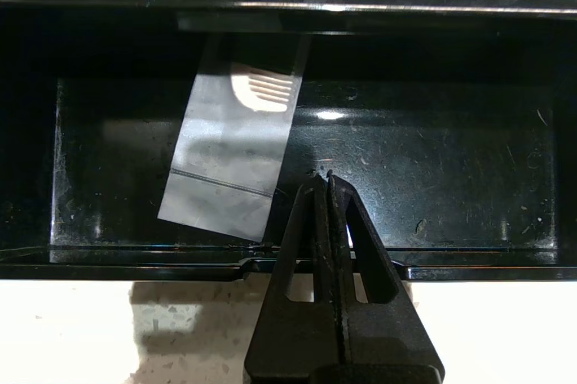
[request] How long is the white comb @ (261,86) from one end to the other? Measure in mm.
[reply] about 22 mm
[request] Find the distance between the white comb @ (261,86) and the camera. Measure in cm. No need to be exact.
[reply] about 13 cm
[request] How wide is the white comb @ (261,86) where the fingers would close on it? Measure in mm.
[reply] about 15 mm
